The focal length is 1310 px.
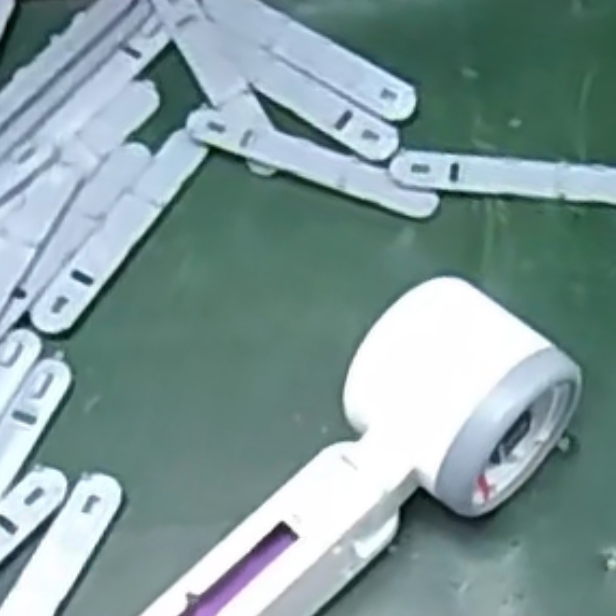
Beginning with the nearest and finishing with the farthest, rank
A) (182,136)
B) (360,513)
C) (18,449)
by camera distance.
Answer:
(360,513) → (18,449) → (182,136)

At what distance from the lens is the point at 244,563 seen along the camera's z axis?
0.37 m

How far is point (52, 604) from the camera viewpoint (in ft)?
1.36

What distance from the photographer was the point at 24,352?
459 millimetres

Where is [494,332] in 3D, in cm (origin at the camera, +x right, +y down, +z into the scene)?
(5.7, 0.8, 40.0)

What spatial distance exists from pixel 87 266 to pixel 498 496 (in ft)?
0.55

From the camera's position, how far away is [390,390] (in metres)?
0.40

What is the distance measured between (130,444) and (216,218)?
0.09m

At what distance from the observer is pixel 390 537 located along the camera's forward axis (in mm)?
404

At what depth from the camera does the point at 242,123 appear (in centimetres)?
49.7

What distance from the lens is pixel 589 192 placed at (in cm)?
47.2

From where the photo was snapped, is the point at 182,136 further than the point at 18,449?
Yes

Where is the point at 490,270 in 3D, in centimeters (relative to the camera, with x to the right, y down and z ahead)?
(6.4, -1.3, 46.2)

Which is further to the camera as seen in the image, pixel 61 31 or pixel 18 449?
pixel 61 31

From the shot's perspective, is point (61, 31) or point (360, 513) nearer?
point (360, 513)

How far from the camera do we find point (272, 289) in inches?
18.40

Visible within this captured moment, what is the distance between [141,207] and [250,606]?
171 mm

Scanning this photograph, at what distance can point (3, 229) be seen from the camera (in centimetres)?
48.0

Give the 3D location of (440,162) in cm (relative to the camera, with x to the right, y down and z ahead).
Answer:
(4.9, -5.3, 48.1)

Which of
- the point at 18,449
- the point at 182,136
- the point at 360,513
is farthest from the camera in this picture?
the point at 182,136

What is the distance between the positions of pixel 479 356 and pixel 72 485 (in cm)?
13.9

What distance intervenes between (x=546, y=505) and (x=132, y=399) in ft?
0.47

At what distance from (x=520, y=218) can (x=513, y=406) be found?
0.12 metres
